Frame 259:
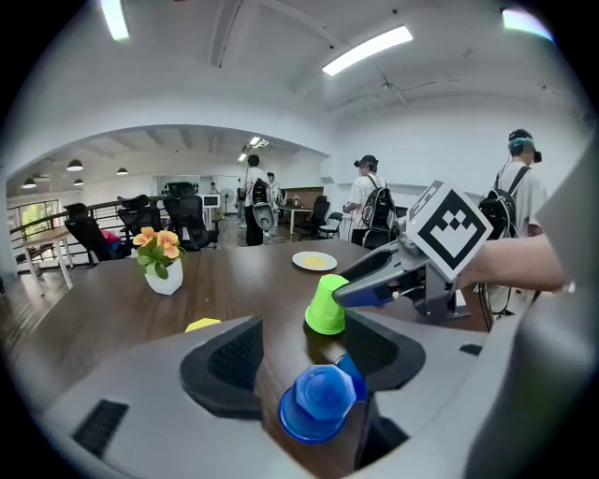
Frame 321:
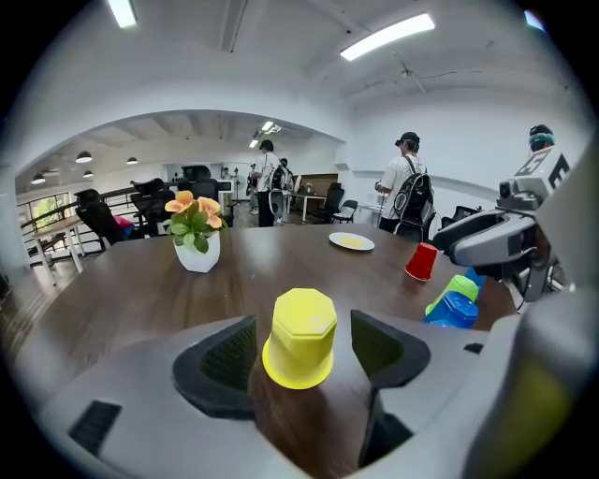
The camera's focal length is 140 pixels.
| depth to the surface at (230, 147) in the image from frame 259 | 4.22 meters |
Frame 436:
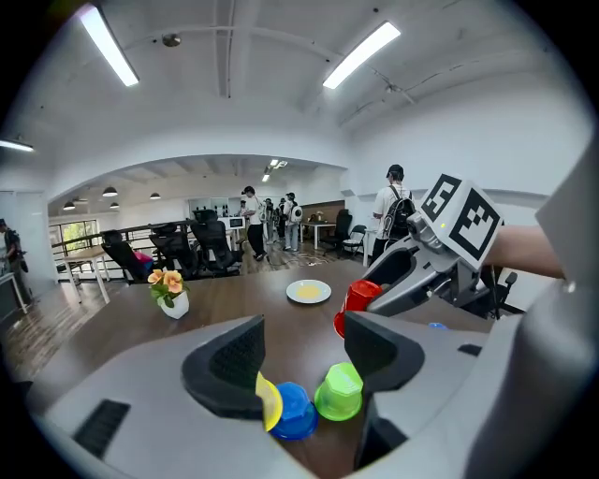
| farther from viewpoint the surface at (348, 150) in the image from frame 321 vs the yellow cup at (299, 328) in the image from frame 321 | The surface at (348, 150) in the image from frame 321 |
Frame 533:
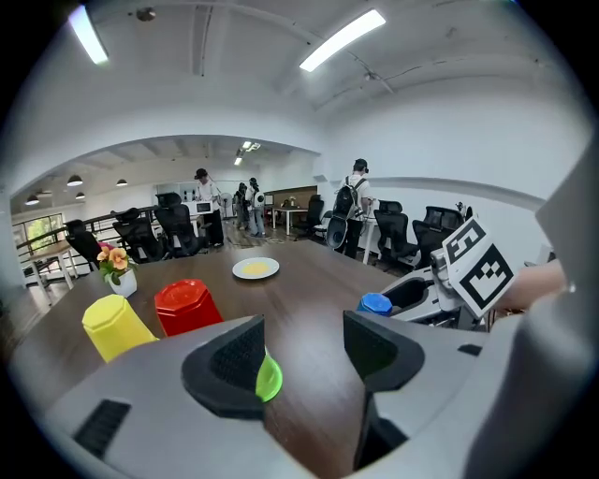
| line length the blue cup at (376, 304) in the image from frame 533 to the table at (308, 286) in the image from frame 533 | 0.22 meters |
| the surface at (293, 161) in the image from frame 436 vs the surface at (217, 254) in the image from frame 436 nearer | The surface at (217, 254) in the image from frame 436 |
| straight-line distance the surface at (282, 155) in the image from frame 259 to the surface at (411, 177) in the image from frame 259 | 4.17 meters |
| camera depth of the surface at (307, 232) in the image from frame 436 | 4.94 meters |
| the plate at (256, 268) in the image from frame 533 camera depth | 0.47 meters |
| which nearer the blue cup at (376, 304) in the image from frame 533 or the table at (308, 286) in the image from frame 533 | The blue cup |
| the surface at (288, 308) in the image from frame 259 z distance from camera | 0.27 meters |
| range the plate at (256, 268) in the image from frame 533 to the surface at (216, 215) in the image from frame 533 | 2.71 meters |
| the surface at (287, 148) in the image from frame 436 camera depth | 2.37 meters |
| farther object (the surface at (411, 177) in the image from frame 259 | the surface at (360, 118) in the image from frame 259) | The surface at (360, 118) in the image from frame 259 |
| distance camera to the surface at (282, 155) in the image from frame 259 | 4.49 meters |
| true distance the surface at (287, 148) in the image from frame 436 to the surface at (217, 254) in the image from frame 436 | 2.24 meters |
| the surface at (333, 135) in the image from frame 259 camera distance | 2.77 meters |
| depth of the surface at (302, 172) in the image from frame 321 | 4.33 meters |
